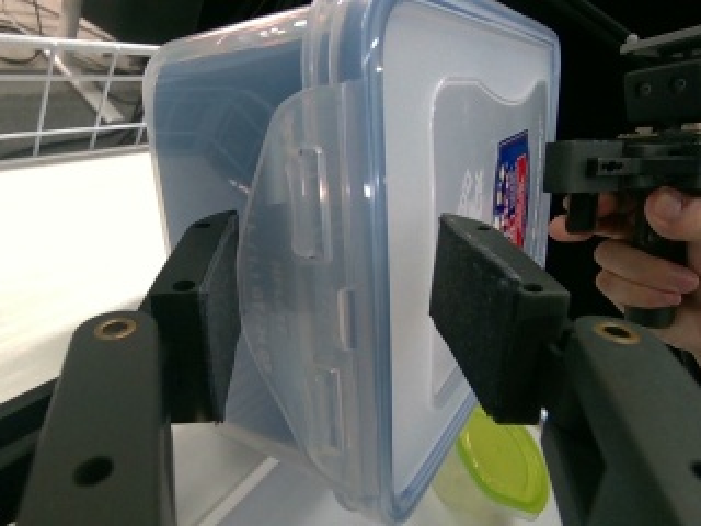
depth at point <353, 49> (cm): 9.5
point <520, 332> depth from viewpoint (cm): 8.5
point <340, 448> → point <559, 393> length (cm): 6.7
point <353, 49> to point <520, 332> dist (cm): 6.2
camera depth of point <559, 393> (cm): 8.0
